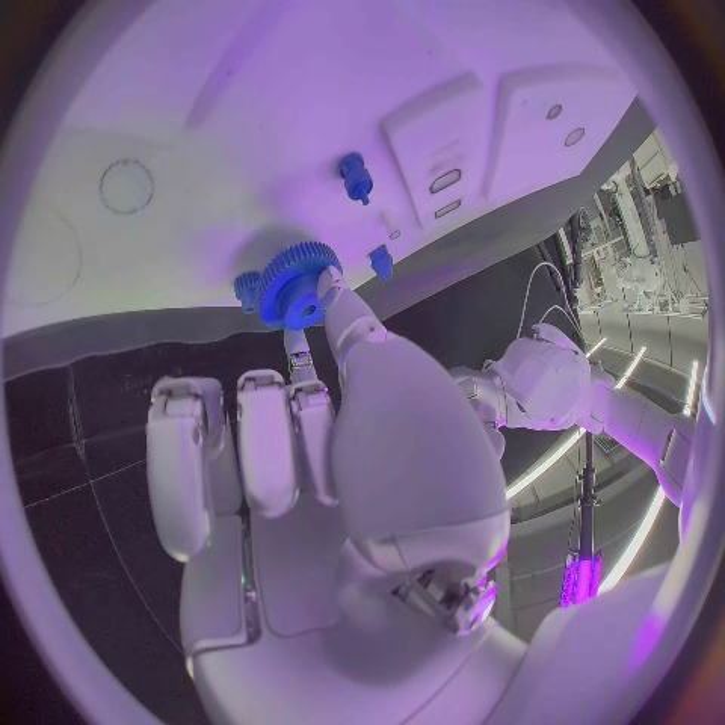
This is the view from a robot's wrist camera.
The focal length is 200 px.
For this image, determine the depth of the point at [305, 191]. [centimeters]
about 9.3 cm
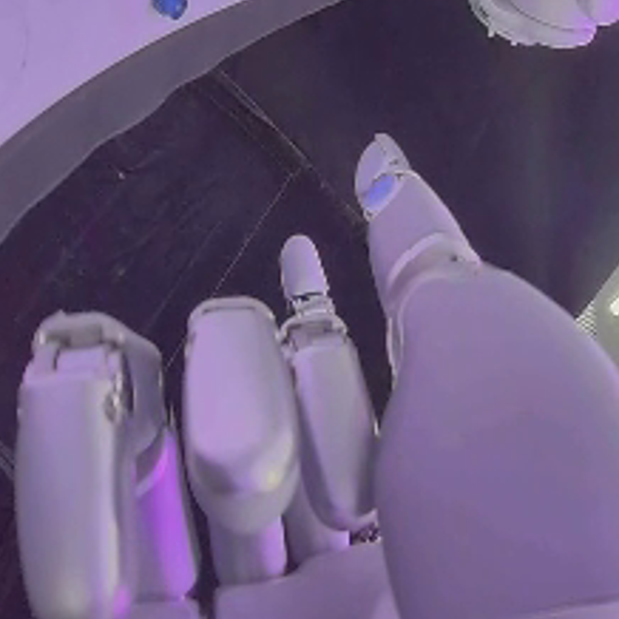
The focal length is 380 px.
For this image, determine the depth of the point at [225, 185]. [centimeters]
about 84.6 cm
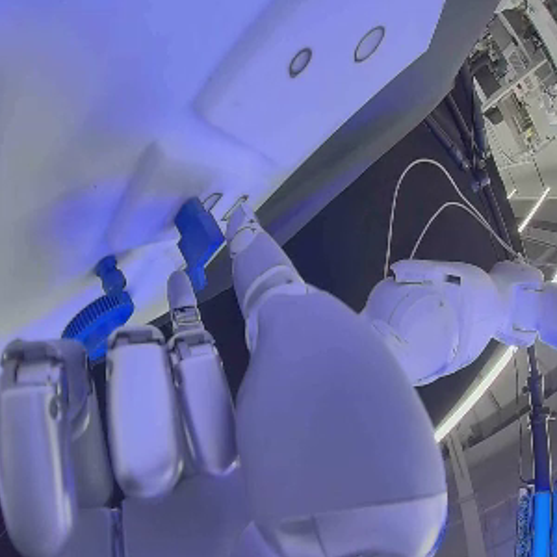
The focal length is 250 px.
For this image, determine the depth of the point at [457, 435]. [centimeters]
about 222.7 cm
